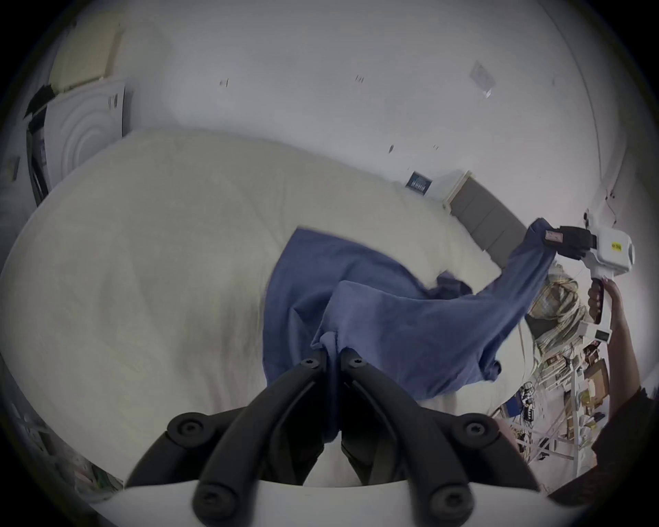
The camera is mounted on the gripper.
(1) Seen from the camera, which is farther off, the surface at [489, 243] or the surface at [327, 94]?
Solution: The surface at [489, 243] is more distant.
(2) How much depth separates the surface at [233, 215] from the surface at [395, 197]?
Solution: It's 0.488 meters deeper.
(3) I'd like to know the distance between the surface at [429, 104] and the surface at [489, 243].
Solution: roughly 0.859 meters
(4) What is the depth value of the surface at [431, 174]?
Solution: It's 1.112 meters away.
